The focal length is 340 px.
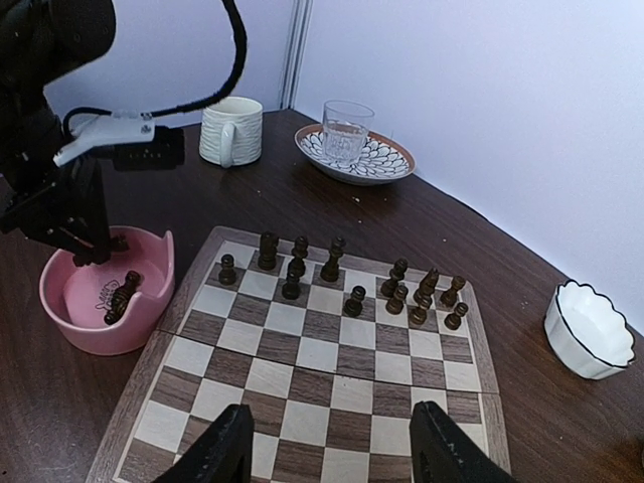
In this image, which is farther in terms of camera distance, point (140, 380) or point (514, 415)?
point (514, 415)

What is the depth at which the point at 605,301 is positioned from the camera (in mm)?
352

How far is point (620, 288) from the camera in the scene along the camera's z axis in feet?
1.358

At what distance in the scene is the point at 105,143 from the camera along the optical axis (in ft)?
0.615

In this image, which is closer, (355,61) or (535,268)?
(535,268)

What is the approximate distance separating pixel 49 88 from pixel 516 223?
839mm

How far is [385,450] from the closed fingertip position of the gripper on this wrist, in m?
0.145

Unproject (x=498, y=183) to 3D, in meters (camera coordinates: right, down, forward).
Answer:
(0.293, -0.095, 0.529)

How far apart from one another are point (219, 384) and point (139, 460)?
0.260 ft

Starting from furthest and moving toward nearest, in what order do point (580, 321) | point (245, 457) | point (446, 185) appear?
point (446, 185) → point (580, 321) → point (245, 457)

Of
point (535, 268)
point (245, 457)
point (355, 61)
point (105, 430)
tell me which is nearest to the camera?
point (245, 457)

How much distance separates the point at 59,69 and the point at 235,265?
0.735 ft

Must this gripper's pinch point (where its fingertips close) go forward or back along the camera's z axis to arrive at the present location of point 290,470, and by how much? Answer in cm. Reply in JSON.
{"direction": "forward", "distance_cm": 8.7}

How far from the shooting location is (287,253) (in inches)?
13.37

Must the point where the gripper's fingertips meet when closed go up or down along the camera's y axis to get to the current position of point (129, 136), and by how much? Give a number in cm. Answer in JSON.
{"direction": "up", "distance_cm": 12.2}

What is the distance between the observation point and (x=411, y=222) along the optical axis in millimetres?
477

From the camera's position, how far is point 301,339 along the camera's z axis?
26.1 centimetres

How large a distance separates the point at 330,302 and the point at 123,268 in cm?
20.6

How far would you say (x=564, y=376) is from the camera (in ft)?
0.980

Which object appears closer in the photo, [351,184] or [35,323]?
[35,323]

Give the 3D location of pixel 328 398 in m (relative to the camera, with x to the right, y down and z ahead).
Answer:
(0.001, 0.113, 0.225)

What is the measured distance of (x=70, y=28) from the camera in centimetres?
11.2

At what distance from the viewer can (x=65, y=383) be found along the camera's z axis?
19.9 centimetres

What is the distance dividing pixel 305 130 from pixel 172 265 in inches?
15.31

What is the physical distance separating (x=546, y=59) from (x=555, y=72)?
0.025 meters

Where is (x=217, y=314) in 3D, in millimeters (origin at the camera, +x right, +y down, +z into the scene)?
(-88, 61, 263)

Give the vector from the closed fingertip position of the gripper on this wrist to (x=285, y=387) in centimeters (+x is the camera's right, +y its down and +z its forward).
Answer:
(-3.1, 5.1, 13.4)
